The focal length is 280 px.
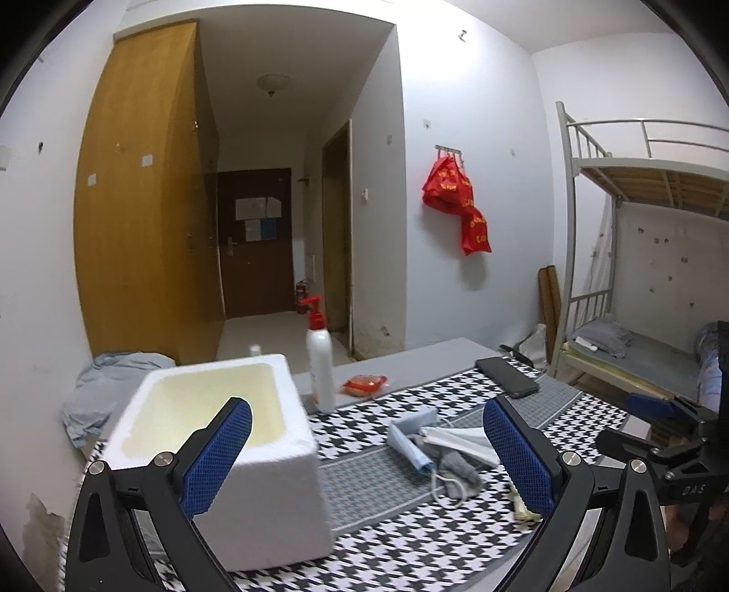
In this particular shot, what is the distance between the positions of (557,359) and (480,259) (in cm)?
81.8

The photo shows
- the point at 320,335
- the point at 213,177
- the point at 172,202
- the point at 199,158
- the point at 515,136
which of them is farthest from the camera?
the point at 213,177

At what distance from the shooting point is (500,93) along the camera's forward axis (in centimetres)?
147.3

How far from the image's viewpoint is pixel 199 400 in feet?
0.90

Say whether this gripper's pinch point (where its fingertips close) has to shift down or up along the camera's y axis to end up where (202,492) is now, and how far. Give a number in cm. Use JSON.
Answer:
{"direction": "down", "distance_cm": 1.8}

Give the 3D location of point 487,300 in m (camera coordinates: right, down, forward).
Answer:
(0.849, -0.117, 1.846)

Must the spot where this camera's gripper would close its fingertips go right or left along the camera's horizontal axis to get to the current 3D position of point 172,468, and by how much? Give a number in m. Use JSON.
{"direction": "left", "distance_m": 0.056}

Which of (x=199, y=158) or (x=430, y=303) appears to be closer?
(x=430, y=303)

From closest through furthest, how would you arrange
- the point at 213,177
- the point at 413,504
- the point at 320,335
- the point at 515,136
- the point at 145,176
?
the point at 413,504 → the point at 320,335 → the point at 145,176 → the point at 515,136 → the point at 213,177

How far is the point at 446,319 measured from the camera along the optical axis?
67.84 inches

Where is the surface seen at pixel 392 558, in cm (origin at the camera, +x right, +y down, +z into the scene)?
(2.7, 24.5, 20.5)

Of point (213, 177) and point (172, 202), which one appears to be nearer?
point (172, 202)

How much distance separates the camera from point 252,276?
143.59 inches

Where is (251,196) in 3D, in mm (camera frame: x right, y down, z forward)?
(-1573, -1651, 3350)

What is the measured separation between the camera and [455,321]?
69.33 inches

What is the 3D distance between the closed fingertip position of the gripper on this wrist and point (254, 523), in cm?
15.6

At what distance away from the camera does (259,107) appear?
2292 millimetres

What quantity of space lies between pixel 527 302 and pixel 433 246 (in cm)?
112.8

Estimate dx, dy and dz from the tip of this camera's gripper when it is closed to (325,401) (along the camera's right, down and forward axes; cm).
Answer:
(-7.0, 10.9, 32.7)

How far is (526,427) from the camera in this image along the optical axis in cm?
8.1

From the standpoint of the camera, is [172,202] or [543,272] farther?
[543,272]

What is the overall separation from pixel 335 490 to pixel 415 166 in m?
1.54

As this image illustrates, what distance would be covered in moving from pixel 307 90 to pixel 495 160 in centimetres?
190.2

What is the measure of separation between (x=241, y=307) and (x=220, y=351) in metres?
1.24

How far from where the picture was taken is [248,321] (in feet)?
11.51

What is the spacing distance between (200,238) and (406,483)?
2.51 meters

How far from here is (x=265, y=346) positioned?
273.6 cm
